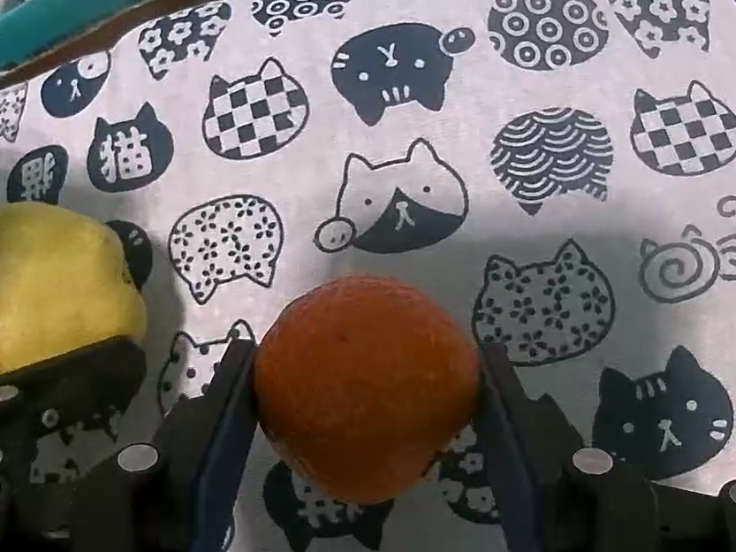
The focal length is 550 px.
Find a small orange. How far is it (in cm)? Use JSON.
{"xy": [365, 376], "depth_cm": 9.5}
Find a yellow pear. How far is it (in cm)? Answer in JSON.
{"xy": [26, 284], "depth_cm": 12.8}
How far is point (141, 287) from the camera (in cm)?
18.3
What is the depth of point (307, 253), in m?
0.176
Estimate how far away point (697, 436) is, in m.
0.122
